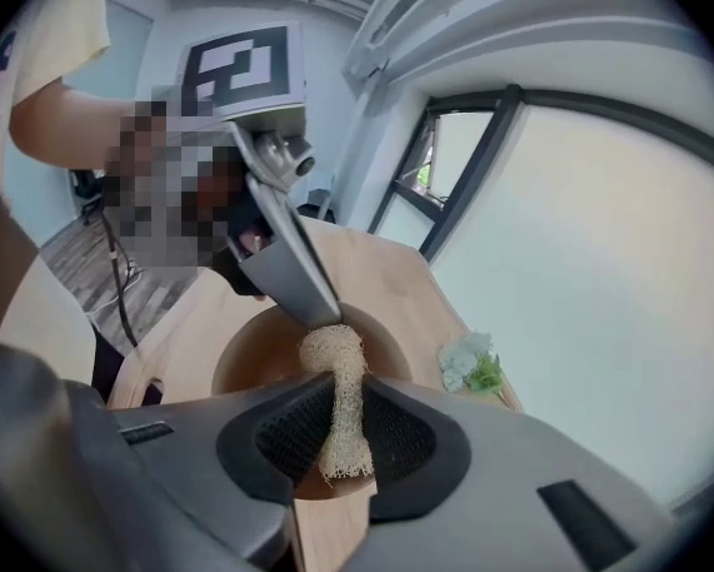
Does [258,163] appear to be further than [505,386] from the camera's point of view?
No

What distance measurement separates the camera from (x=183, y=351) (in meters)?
0.201

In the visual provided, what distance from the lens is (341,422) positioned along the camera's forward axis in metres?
0.094

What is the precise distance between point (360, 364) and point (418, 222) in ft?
4.432

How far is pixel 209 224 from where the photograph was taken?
0.076 meters

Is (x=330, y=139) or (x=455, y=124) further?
(x=330, y=139)

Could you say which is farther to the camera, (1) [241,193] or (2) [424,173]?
(2) [424,173]

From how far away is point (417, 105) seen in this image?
46.57 inches

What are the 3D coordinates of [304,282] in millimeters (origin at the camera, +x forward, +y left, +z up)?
(105, 30, 2)

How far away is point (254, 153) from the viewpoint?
0.241ft

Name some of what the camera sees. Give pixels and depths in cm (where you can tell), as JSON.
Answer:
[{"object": "bowl", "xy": [251, 357]}, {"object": "pale loofah scrubber", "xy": [338, 388], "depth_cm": 10.5}]

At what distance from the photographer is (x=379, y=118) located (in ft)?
4.846

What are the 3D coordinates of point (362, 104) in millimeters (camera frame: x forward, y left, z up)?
(1543, -67, 1957)

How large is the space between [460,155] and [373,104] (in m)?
1.313

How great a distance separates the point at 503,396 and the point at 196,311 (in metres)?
0.652

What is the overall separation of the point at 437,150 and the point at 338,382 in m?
1.820

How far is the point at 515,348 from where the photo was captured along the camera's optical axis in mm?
627

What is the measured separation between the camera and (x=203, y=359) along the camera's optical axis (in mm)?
209
